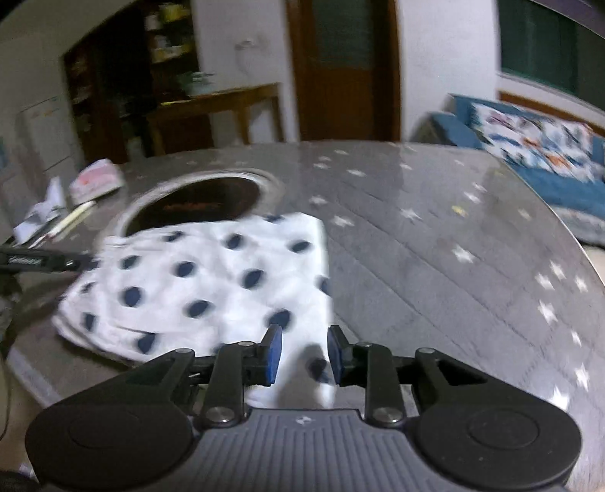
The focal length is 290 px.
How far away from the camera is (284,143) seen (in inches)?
25.61

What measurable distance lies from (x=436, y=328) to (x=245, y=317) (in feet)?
0.469

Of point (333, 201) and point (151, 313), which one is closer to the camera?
point (151, 313)

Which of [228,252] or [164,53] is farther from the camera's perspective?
[164,53]

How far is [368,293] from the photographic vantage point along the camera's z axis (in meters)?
0.231

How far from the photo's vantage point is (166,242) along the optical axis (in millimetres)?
247

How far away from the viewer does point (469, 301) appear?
20.7cm

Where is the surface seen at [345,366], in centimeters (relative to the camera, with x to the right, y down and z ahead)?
(1.6, 4.3, 9.4)

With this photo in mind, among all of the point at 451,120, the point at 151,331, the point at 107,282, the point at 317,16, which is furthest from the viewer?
the point at 317,16

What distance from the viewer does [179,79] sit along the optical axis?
85.75 inches

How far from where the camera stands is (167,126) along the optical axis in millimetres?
2457

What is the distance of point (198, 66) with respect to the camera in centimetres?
206.6

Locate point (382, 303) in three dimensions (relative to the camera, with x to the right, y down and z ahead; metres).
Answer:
(0.065, 0.047, 0.220)

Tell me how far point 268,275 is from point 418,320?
0.405 feet

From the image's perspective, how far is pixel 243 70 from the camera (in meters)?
2.011

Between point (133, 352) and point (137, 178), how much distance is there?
58.1 centimetres

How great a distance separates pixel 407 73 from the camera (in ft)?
5.638

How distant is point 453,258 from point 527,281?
86 millimetres

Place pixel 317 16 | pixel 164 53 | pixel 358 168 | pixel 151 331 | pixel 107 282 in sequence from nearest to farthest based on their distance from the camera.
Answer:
1. pixel 151 331
2. pixel 107 282
3. pixel 358 168
4. pixel 317 16
5. pixel 164 53

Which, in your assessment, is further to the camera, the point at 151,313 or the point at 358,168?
the point at 358,168

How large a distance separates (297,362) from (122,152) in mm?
3881

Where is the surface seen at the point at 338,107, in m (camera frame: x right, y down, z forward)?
(0.309, -1.191, 2.212)

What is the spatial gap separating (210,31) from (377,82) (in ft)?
4.897
